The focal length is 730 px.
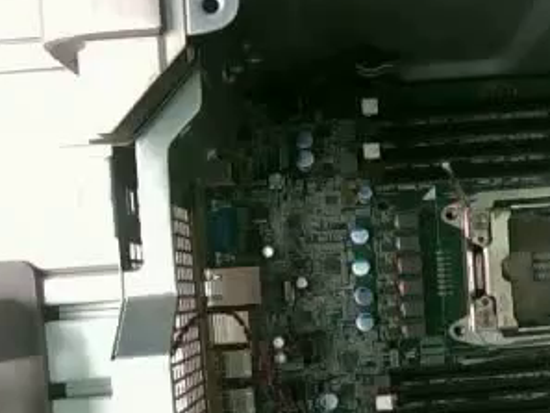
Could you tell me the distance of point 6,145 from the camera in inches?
15.42

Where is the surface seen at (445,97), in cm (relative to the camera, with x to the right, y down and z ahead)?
(8.1, -5.1, 34.7)

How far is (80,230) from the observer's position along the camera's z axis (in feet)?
1.256

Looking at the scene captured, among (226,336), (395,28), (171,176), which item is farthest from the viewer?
(226,336)

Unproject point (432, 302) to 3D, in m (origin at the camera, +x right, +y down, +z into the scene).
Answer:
(0.075, 0.046, 0.341)

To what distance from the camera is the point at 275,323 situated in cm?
34.8

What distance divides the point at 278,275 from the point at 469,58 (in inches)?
5.22

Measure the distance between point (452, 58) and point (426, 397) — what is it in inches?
6.12

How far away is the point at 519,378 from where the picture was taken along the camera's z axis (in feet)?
1.083

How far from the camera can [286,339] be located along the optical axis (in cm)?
34.4

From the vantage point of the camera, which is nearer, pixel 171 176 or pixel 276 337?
pixel 171 176

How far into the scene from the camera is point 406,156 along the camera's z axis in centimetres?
34.5

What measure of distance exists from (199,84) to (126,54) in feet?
0.073

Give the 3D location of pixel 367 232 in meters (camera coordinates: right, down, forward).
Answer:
(0.044, 0.012, 0.342)

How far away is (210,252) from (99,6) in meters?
0.147

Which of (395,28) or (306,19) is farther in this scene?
(395,28)

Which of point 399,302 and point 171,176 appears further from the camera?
point 399,302

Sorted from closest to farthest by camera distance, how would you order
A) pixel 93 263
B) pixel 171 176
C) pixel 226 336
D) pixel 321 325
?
pixel 171 176, pixel 226 336, pixel 321 325, pixel 93 263

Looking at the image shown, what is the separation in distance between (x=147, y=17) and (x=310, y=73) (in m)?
0.133

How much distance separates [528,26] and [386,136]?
8.2 cm

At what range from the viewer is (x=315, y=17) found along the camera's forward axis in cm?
24.7

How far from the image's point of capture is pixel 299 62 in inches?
12.48

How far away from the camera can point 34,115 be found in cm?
39.1
